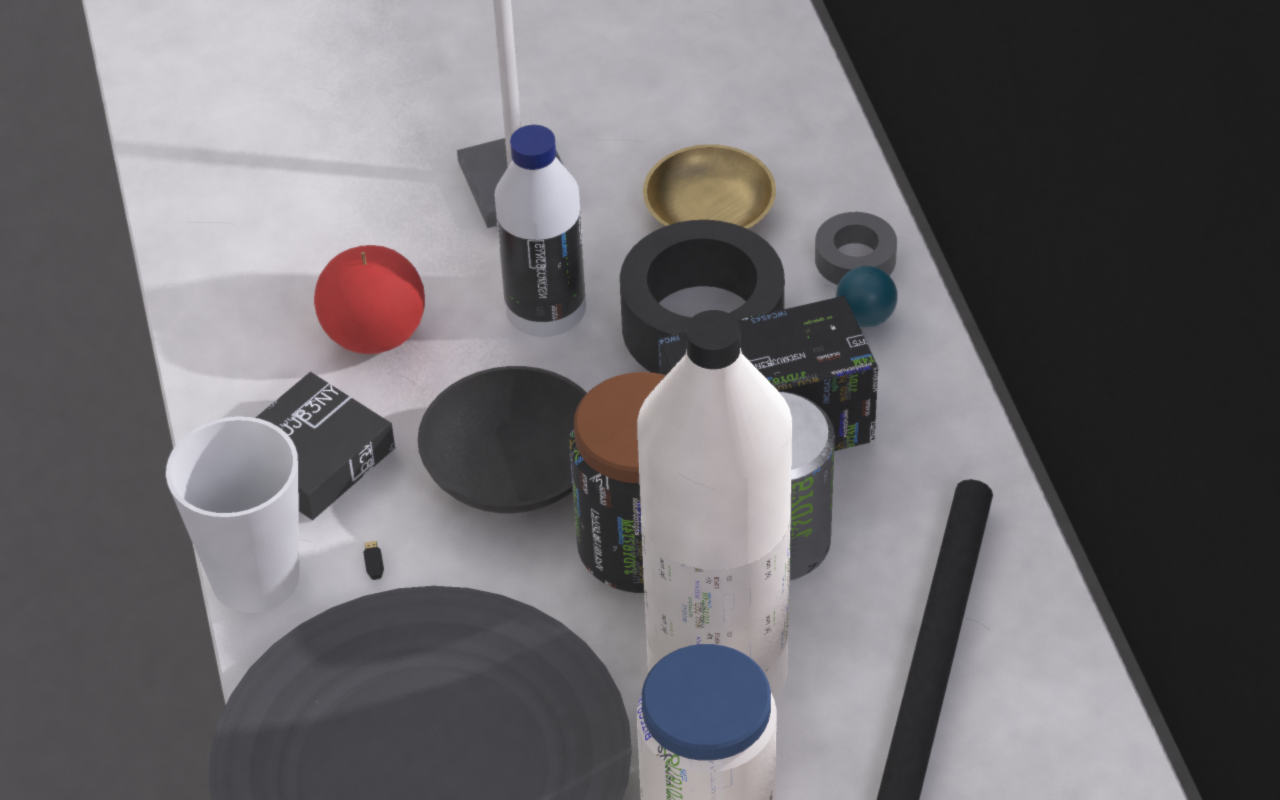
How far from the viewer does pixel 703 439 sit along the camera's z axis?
1566 millimetres

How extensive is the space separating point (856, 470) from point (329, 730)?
395mm

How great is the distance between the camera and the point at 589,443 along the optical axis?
1.739m

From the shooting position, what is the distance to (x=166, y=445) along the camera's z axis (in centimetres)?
283.5

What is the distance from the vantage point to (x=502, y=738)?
1.740 metres

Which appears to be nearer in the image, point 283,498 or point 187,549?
point 283,498

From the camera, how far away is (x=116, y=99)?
2.147 meters

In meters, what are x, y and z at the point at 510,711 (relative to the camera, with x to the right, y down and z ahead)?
(-0.080, 0.194, 1.754)

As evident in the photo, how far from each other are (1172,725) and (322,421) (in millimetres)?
1007

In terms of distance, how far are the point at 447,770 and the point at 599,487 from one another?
0.197m

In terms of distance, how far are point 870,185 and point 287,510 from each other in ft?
1.784

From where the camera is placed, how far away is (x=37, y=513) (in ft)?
9.122

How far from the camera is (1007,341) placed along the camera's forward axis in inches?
110.86

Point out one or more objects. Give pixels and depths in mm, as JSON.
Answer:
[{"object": "bottle", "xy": [540, 237], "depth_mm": 1897}, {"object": "cup", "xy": [238, 481], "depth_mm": 1811}]

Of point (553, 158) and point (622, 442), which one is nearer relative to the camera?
point (622, 442)

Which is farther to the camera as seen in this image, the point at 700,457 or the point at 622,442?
the point at 622,442

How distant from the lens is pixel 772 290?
6.323 ft

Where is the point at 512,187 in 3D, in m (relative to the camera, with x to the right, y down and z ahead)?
(-0.085, -0.142, 1.884)
